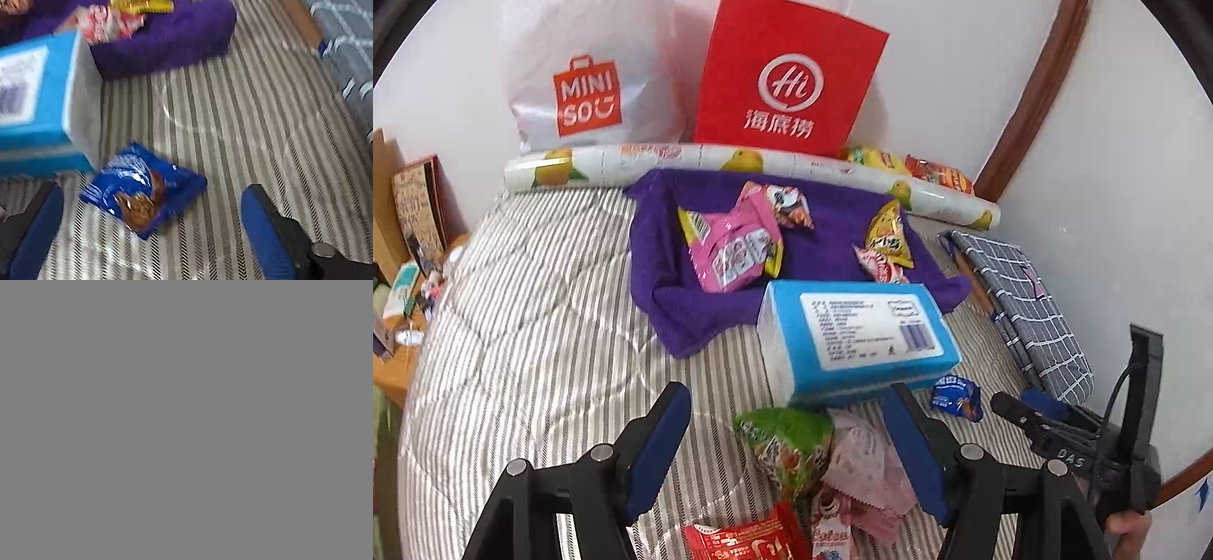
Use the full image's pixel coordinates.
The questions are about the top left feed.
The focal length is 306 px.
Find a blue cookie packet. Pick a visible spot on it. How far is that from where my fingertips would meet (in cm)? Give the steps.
Where the fingertips would meet: at (154, 191), depth ≈ 12.9 cm
Blue cookie packet: at (146, 192), depth ≈ 17.1 cm
Forward = object depth - fingertip depth = 17.1 - 12.9 = 4.2 cm
Right of the fingertips ≈ -0.4 cm
Down from the fingertips ≈ 1.2 cm
Total distance = sqrt(forward^2 + right^2 + down^2) = sqrt(4.2^2 + (-0.4)^2 + 1.2^2) = 4.4 cm
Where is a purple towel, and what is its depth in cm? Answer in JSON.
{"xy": [161, 49], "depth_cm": 22.8}
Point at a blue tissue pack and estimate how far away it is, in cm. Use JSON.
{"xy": [7, 108], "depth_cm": 17.3}
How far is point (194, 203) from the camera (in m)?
0.177
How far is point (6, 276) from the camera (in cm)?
6.4
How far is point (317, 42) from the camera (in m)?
0.229
